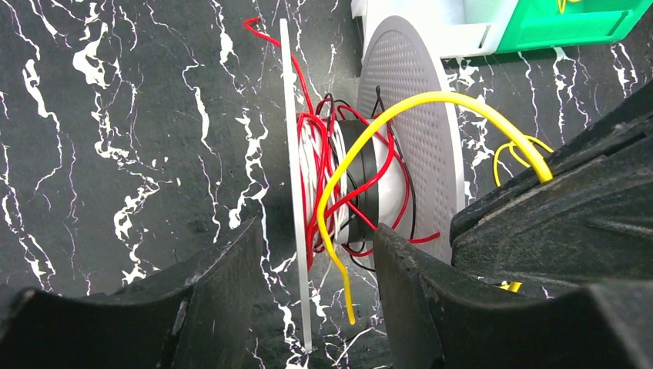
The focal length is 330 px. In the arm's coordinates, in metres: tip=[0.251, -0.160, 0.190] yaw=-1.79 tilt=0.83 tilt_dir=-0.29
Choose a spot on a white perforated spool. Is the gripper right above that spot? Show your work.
White perforated spool: pixel (402, 69)
Spot straight below the gripper: (311, 217)
Error right in the picture ≈ 0.047 m
Error up in the picture ≈ 0.078 m
Picture right, in the arm's axes = (cos(yaw), sin(yaw)) = (cos(-1.79), sin(-1.79)) = (-0.217, -0.976)
Picture up, in the arm's axes = (-sin(yaw), cos(yaw)) = (0.976, -0.217)
Move = error right × picture right + error up × picture up = 0.047 × (-0.217, -0.976) + 0.078 × (0.976, -0.217) = (0.066, -0.063) m
Target = tip + move = (0.251, -0.160) + (0.066, -0.063) = (0.317, -0.223) m
Length of the move = √(0.066² + (-0.063)²) = 0.091 m
Lined up (within 0.02 m)? 0.091 ≥ 0.02, so no
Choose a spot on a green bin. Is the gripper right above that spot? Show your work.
Green bin: pixel (594, 21)
Spot straight below the gripper: (311, 217)
Error right in the picture ≈ 0.250 m
Error up in the picture ≈ 0.155 m
Picture right, in the arm's axes = (cos(yaw), sin(yaw)) = (cos(-1.79), sin(-1.79)) = (-0.217, -0.976)
Picture up, in the arm's axes = (-sin(yaw), cos(yaw)) = (0.976, -0.217)
Move = error right × picture right + error up × picture up = 0.250 × (-0.217, -0.976) + 0.155 × (0.976, -0.217) = (0.097, -0.278) m
Target = tip + move = (0.251, -0.160) + (0.097, -0.278) = (0.348, -0.438) m
Length of the move = √(0.097² + (-0.278)²) = 0.294 m
Lined up (within 0.02 m)? 0.294 ≥ 0.02, so no
